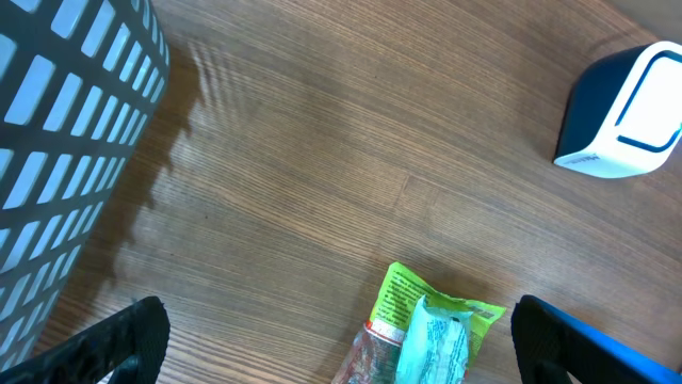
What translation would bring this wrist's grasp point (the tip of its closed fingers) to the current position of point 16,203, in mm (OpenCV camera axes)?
(-152, -29, 65)

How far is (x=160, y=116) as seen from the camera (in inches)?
11.92

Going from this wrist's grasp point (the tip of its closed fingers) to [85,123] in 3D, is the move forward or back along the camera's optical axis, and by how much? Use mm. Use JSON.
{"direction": "forward", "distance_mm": 94}

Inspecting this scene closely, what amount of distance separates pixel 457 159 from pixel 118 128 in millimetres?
303

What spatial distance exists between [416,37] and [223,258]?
0.286 m

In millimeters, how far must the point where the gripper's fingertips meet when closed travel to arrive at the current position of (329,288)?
252

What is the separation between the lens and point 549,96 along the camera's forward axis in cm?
38.3

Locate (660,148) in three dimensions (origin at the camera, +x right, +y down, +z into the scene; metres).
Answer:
(0.309, -0.043, 0.333)

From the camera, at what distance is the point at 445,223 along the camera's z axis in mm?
363

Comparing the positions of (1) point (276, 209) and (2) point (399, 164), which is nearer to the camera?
(1) point (276, 209)

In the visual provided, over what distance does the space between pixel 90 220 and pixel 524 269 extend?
425mm

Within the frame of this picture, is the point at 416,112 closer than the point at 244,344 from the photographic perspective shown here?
No

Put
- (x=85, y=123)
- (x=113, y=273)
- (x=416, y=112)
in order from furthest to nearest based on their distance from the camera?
1. (x=416, y=112)
2. (x=113, y=273)
3. (x=85, y=123)

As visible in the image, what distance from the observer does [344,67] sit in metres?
0.334

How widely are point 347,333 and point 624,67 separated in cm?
36.1

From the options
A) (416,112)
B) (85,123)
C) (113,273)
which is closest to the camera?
(85,123)

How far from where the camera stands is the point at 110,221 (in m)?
0.298

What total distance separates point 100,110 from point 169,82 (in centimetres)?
11.6

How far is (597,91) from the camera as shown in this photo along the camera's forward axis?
1.118 ft

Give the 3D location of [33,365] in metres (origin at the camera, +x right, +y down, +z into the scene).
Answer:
(-0.054, 0.030, 0.060)

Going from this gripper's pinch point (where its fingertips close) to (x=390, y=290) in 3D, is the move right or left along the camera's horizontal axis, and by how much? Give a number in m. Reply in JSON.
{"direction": "right", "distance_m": 0.047}

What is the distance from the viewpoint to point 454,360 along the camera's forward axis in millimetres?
321

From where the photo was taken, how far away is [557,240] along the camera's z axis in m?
0.392

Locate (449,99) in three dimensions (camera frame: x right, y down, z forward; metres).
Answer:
(0.111, -0.097, 0.358)

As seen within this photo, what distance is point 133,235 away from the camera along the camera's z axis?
302mm
